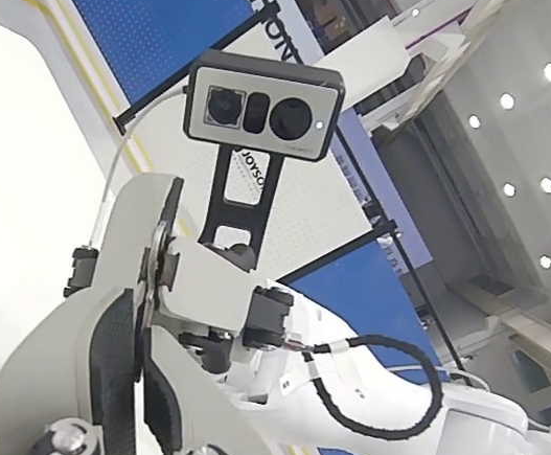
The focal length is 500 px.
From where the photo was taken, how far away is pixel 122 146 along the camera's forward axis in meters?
3.25

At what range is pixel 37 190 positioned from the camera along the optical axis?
1.686 ft

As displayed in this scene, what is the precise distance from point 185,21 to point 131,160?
2.922 ft

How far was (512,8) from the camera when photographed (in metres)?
6.12

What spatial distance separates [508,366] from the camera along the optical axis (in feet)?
21.17

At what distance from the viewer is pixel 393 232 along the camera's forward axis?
10.474 ft

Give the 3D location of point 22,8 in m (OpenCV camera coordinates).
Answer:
(-1.395, -1.241, 2.806)

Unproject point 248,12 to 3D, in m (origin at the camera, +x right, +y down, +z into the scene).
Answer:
(-0.178, -1.255, 3.279)

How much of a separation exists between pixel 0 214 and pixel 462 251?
23.359ft

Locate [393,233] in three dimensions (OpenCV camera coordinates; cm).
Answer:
(67.0, 5.1, 319.1)

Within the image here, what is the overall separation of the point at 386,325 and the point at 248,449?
319.1 centimetres

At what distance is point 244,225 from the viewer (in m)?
0.28

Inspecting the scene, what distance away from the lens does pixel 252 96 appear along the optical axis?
23.5 cm

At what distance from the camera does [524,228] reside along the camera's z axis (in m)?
6.97

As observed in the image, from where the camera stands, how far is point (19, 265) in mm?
415
